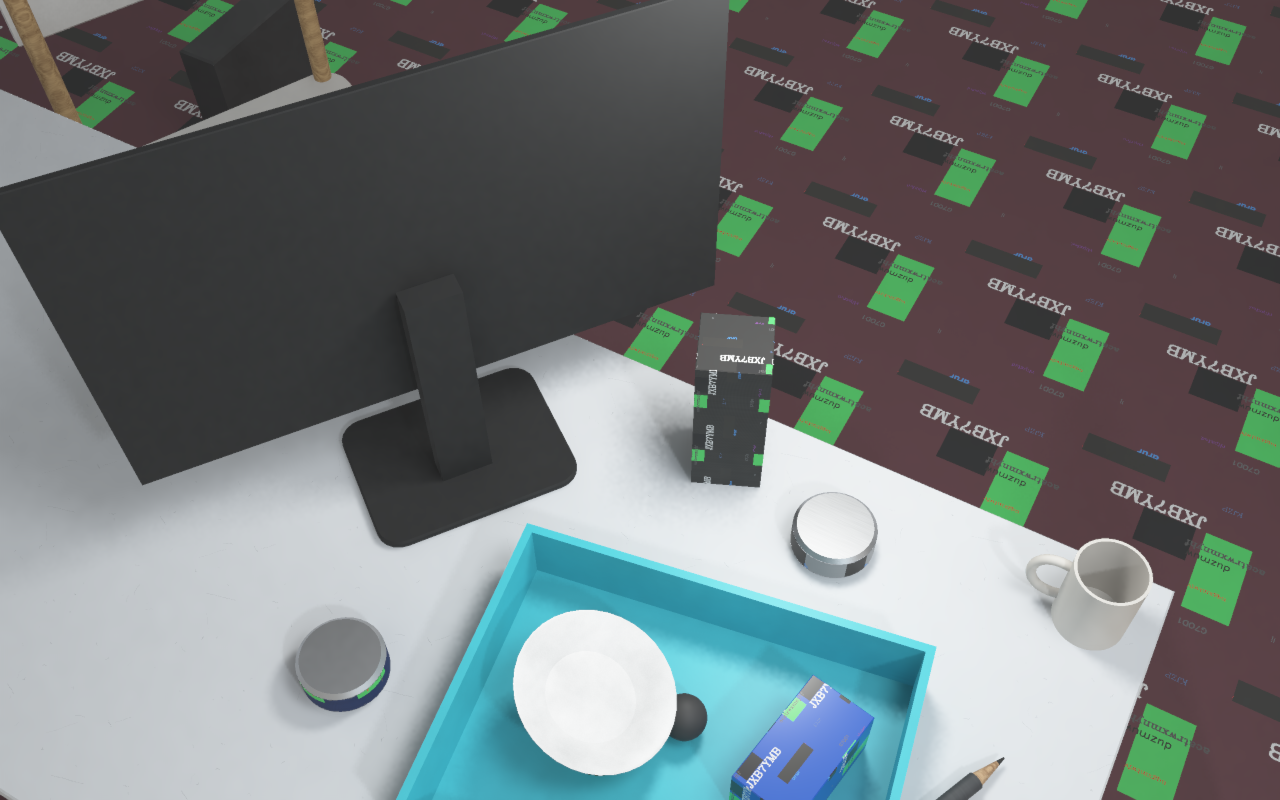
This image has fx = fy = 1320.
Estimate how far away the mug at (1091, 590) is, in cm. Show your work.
True size ≈ 10.2 cm
Edges: (1051, 614), (1145, 560)
Apparent size = √((1145 - 1051)² + (614 - 560)²) = 108 px
Distance = focal length × true size / apparent size = 1320 × 10.2 / 108 = 124.7 cm
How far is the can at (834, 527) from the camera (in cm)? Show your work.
True size ≈ 8.8 cm
Edges: (825, 576), (842, 493)
Apparent size = √((842 - 825)² + (576 - 493)²) = 85 px
Distance = focal length × true size / apparent size = 1320 × 8.8 / 85 = 136.7 cm
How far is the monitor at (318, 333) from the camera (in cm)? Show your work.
True size ≈ 59.3 cm
Edges: (94, 398), (717, 218)
Apparent size = √((717 - 94)² + (398 - 218)²) = 648 px
Distance = focal length × true size / apparent size = 1320 × 59.3 / 648 = 120.8 cm
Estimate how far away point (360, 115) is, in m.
1.028
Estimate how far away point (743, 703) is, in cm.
124.1
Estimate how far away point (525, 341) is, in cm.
131.7
